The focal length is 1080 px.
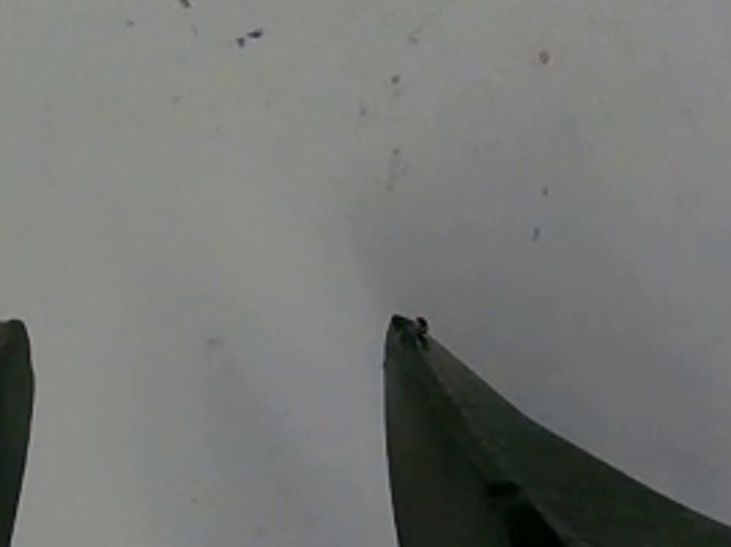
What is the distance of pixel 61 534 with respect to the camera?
28.6 cm

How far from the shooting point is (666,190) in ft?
0.791

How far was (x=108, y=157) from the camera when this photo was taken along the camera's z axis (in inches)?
9.69

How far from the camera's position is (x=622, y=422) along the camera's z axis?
262 mm

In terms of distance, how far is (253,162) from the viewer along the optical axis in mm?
245

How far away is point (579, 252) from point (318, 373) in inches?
2.64

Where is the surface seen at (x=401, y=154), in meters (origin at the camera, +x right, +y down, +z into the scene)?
(0.007, -0.027, 0.242)

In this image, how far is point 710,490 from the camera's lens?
26.7cm

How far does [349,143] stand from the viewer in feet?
0.793

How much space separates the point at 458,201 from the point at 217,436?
0.085 metres

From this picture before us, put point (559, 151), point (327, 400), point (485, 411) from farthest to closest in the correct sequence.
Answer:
point (327, 400) → point (559, 151) → point (485, 411)

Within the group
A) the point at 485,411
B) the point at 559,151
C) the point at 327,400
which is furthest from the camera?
the point at 327,400

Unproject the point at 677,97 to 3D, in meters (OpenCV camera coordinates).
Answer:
(0.065, -0.038, 0.234)

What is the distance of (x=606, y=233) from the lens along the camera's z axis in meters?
0.246

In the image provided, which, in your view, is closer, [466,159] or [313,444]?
[466,159]

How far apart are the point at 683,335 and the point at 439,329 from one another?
0.054 m

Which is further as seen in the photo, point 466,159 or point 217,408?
point 217,408

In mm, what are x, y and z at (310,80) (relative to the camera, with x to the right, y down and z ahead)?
(-12, -43, 237)

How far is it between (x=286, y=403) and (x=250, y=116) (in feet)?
0.237

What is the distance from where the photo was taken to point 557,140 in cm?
23.9

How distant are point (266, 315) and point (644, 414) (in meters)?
0.091

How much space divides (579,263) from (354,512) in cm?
8.5
